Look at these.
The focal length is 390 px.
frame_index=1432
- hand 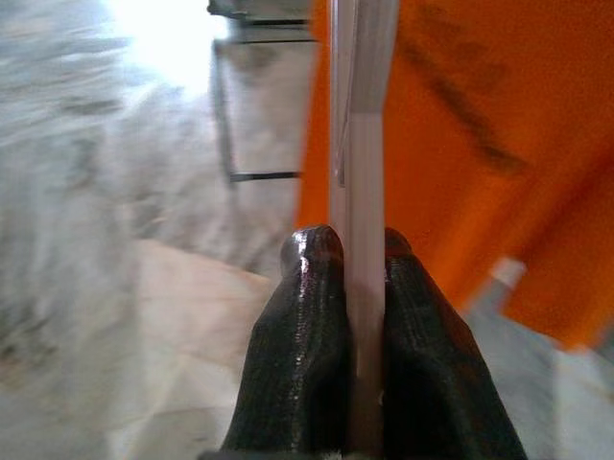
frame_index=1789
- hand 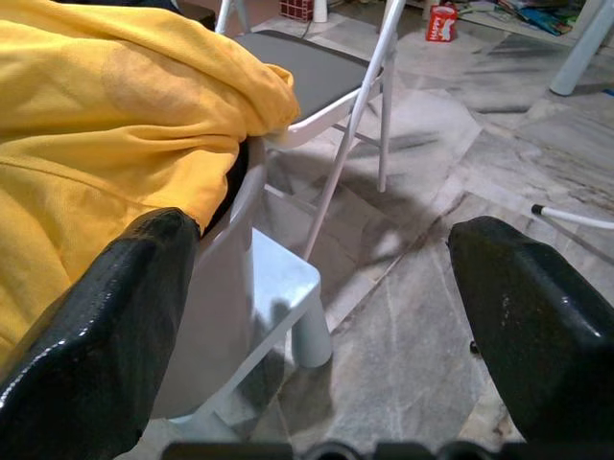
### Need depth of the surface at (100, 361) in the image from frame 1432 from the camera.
I'd estimate 0.808 m.

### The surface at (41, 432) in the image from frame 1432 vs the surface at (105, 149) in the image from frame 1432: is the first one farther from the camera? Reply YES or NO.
NO

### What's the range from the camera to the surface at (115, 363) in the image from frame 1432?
Somewhere near 0.805 m.

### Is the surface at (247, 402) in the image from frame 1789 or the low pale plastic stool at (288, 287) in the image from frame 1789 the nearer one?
The low pale plastic stool at (288, 287) in the image from frame 1789, by the look of it.

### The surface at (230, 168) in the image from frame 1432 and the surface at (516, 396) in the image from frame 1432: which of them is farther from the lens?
My answer is the surface at (230, 168) in the image from frame 1432.

